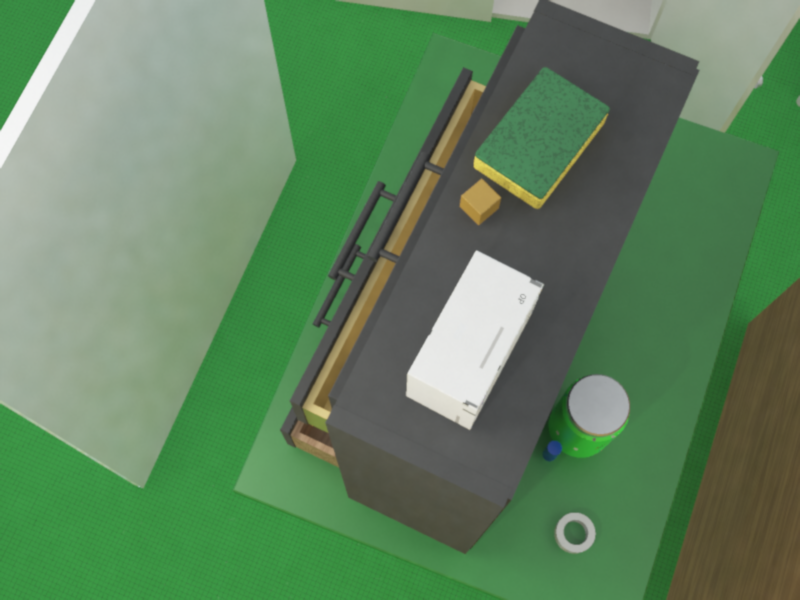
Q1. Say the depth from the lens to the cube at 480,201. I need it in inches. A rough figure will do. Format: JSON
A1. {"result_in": 37}

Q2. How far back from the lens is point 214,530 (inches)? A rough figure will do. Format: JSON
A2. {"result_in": 79}

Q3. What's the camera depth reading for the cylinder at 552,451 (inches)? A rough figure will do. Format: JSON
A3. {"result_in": 52}

